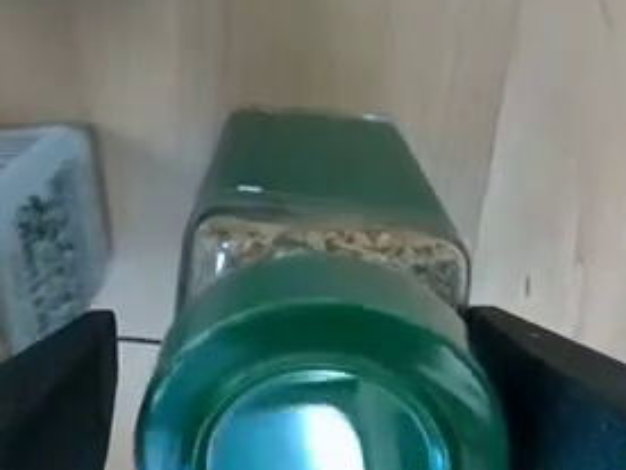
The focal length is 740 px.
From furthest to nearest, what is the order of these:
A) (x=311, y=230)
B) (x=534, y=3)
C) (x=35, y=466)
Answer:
(x=534, y=3), (x=311, y=230), (x=35, y=466)

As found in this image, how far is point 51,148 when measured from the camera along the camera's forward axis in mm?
154

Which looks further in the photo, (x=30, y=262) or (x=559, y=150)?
(x=559, y=150)

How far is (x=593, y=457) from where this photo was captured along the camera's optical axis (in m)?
0.080

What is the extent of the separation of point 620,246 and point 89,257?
6.59 inches

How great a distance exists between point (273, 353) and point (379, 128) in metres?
0.102

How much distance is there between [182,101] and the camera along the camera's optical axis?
0.178 m

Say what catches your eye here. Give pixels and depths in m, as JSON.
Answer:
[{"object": "green-capped jar", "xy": [320, 443], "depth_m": 0.085}]

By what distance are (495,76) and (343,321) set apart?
0.114m

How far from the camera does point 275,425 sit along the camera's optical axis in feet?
0.275

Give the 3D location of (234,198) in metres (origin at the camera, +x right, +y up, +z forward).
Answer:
(-0.012, 0.005, 0.110)

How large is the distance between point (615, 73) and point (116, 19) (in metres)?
0.144

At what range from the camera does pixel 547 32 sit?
0.218 m

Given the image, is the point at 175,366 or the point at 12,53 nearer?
the point at 175,366

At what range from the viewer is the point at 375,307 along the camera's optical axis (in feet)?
0.276

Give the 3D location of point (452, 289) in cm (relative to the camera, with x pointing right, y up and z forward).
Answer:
(1.9, -0.8, 10.6)

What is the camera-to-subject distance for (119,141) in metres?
0.181

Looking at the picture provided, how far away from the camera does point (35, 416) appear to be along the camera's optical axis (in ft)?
0.227
